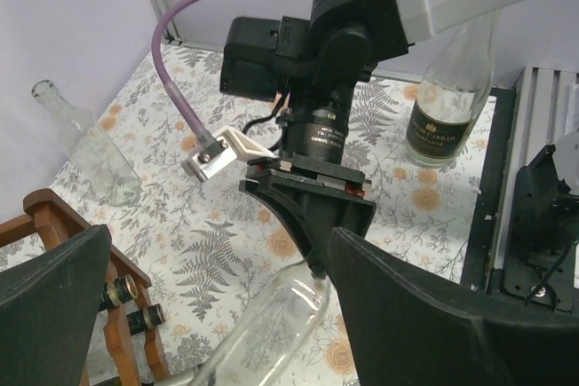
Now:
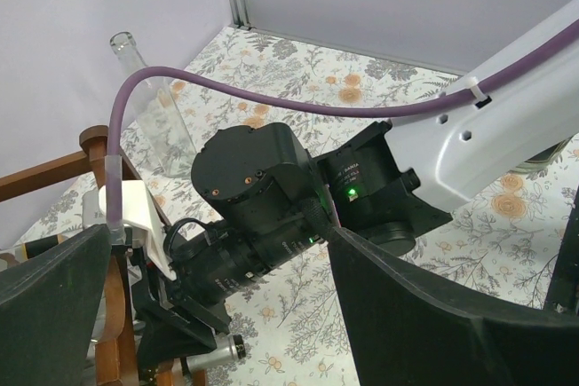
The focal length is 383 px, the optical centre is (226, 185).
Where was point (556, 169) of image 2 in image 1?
[463, 160]
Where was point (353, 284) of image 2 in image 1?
on the gripper
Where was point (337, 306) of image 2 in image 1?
[284, 314]
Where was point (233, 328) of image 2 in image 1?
[190, 349]
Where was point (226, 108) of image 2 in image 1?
[164, 129]
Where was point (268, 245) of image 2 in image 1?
moved
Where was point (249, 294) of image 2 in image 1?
[202, 313]
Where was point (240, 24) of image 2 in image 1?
[170, 39]
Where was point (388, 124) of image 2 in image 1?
moved
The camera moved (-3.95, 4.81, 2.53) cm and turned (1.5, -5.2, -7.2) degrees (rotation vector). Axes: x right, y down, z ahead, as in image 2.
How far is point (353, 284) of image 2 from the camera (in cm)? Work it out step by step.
Same point in image 1: it moves with the camera, so can't triangulate
Depth by eye ≈ 12.2 cm
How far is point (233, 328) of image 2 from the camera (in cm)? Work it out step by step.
Same point in image 1: (190, 349)
Lens distortion: small
Corrected for the turn = (190, 349) rotated by (-1.5, 5.2, 7.2) degrees = (204, 356)
Shift in x = 204 - 233 = -29 px
Pixels from centre = 204 - 226 = -22 px
Depth = (focal length × move right - pixels from centre × move ahead) / shift = (383 × (-3.95) - (-22) × 2.53) / (-29) = (-1512.85 - (-55.66)) / (-29) = -1457.19 / (-29) = 50.2 cm
